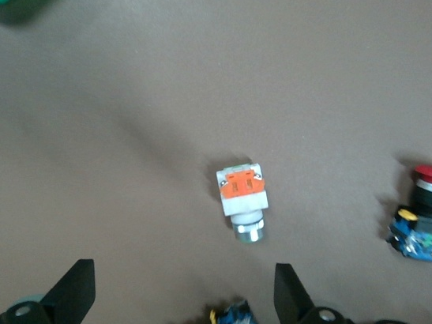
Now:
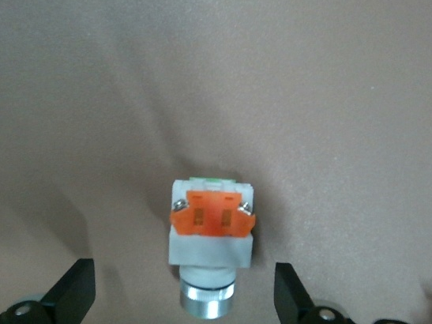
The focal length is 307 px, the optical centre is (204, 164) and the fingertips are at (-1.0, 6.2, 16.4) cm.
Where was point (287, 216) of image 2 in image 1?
[284, 176]
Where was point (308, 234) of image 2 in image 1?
[299, 183]
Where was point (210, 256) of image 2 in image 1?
[246, 206]
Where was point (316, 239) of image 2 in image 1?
[305, 185]
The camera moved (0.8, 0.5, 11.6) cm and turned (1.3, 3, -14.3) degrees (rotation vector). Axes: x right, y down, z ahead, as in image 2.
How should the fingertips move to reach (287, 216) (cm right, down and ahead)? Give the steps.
Same point in image 1: (284, 176)
Lens distortion: small
With the camera's turn undone = (284, 176) rotated by (-1.3, -3, 14.3) degrees = (261, 200)
Shift in x = 261 - 287 = -26 px
Pixels from centre = 261 - 204 = 57 px
Depth = (focal length · move right - pixels from centre · move ahead) / shift = (307 · 0.8 - 57 · 11.6) / (-26) = (245.6 - 661.2) / (-26) = -415.6 / (-26) = 16.0 cm
Right of the camera = (x - centre x) · depth / focal length = (287 - 204) · 16.0 / 307 = 4.3 cm
Down from the camera = (y - centre y) · depth / focal length = (216 - 164) · 16.0 / 307 = 2.7 cm
Offset = (right, down, depth) - fingertips = (4.3, 2.7, 16.0) - (-1.0, 6.2, 16.4) = (5.3, -3.5, -0.4) cm
Would closing now pinch that exact spot? no
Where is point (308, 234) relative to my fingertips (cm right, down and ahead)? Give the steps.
Same point in image 1: (299, 183)
Lens distortion: small
With the camera's turn undone = (299, 183) rotated by (-1.3, -3, 14.3) degrees = (274, 210)
Shift in x = 274 - 308 = -34 px
Pixels from centre = 274 - 204 = 70 px
Depth = (focal length · move right - pixels from centre · move ahead) / shift = (307 · 0.8 - 70 · 11.6) / (-34) = (245.6 - 812) / (-34) = -566.4 / (-34) = 16.7 cm
Right of the camera = (x - centre x) · depth / focal length = (308 - 204) · 16.7 / 307 = 5.7 cm
Down from the camera = (y - centre y) · depth / focal length = (234 - 164) · 16.7 / 307 = 3.8 cm
Offset = (right, down, depth) - fingertips = (5.7, 3.8, 16.7) - (-1.0, 6.2, 16.4) = (6.7, -2.4, 0.3) cm
Would closing now pinch that exact spot? no
